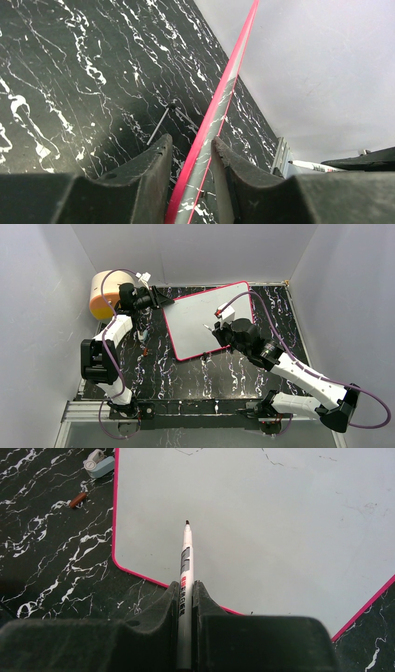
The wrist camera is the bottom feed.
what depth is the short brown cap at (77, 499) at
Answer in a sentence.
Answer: The short brown cap at (77, 499) appears at a camera distance of 17.2 in.
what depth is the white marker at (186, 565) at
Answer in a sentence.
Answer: The white marker at (186, 565) appears at a camera distance of 6.0 in.
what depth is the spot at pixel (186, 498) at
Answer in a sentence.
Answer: The spot at pixel (186, 498) appears at a camera distance of 11.3 in.
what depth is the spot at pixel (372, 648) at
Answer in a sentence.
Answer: The spot at pixel (372, 648) appears at a camera distance of 15.2 in.
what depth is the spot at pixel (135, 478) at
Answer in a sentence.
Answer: The spot at pixel (135, 478) appears at a camera distance of 11.5 in.
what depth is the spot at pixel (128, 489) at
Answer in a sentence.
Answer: The spot at pixel (128, 489) appears at a camera distance of 12.0 in.
